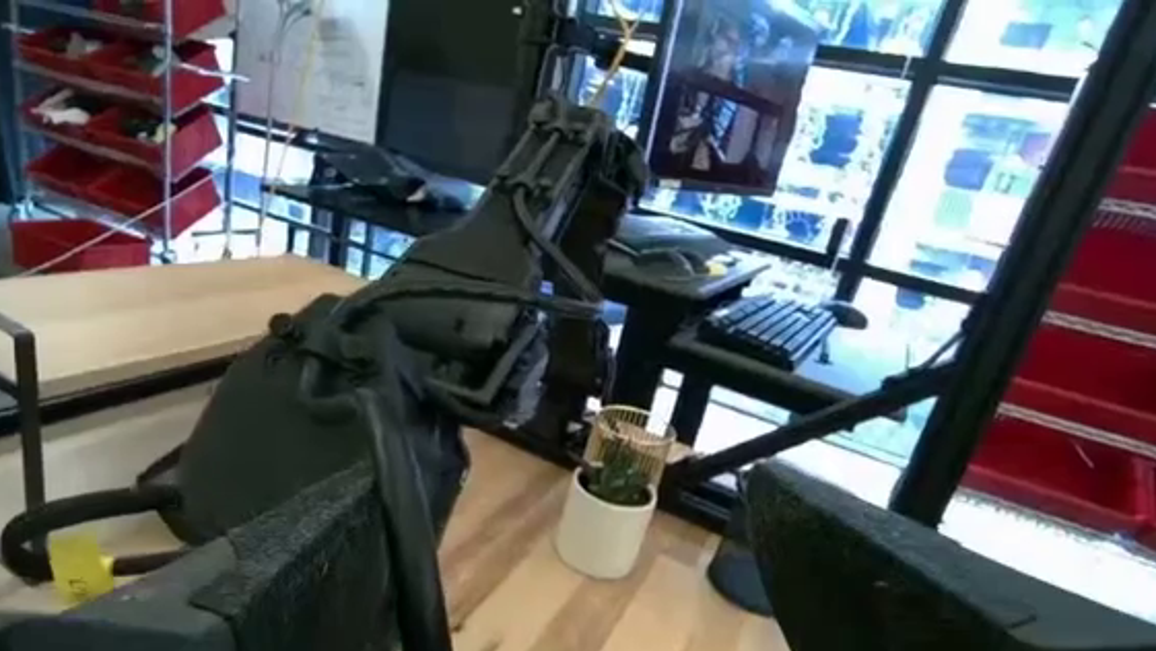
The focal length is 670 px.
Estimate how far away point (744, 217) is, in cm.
314.4
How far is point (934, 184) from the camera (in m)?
2.760
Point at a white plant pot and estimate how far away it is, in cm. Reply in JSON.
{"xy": [602, 528], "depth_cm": 56.5}
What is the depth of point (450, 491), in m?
0.272
